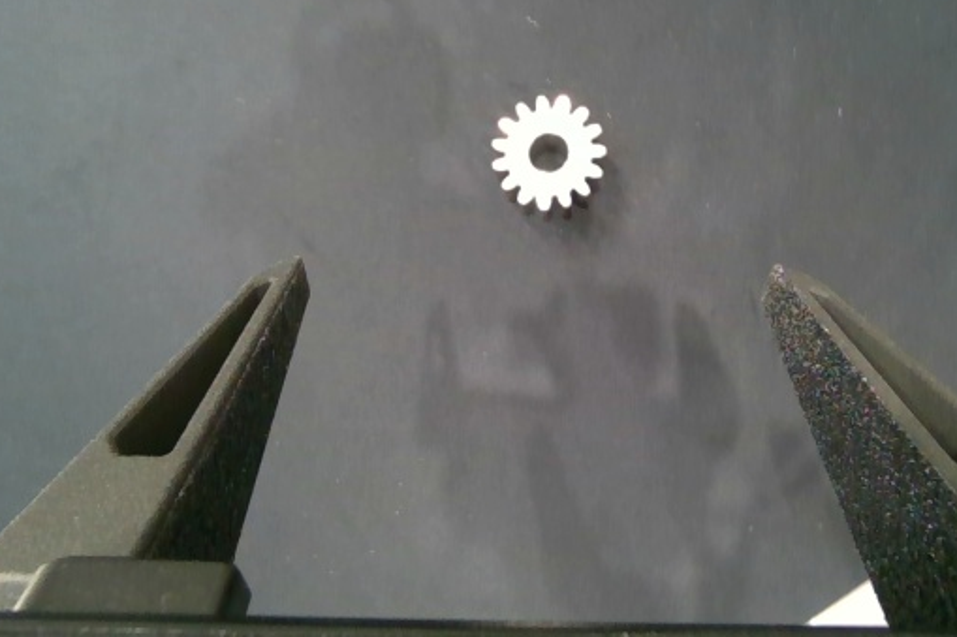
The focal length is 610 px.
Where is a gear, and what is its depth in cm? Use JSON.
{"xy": [549, 126], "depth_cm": 24.0}
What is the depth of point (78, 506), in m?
0.069
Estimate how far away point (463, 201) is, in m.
0.256
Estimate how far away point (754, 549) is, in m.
0.249
